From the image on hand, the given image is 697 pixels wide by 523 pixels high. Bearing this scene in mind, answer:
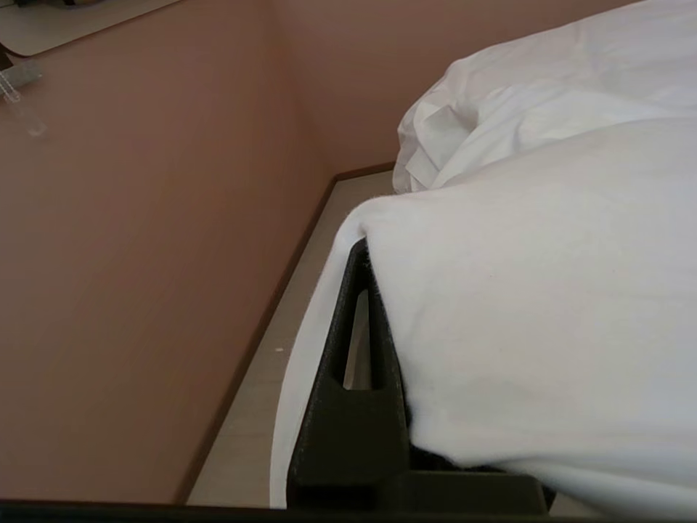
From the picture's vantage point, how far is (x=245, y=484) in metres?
1.286

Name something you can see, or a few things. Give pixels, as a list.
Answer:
- cloth (576, 290)

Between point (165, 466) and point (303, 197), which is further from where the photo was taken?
point (303, 197)

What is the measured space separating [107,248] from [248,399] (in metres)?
0.652

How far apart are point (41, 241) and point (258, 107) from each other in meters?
1.033

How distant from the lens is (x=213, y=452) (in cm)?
140.5

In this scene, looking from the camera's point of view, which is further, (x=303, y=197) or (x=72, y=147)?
(x=303, y=197)

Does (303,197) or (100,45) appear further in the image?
(303,197)

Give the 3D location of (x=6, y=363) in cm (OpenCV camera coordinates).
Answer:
(-66.3, 19.8, 91.5)

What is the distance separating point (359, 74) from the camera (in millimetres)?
2079

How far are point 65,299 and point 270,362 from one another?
718mm

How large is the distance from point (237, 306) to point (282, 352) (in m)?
0.221

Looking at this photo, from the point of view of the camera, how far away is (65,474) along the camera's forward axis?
1000mm

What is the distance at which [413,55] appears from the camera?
2006mm

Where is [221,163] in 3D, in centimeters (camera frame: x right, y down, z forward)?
(-42.3, -32.9, 159.1)

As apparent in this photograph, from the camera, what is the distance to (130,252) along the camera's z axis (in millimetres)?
1217

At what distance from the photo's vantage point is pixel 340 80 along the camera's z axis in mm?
2102

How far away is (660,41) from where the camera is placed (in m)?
1.063
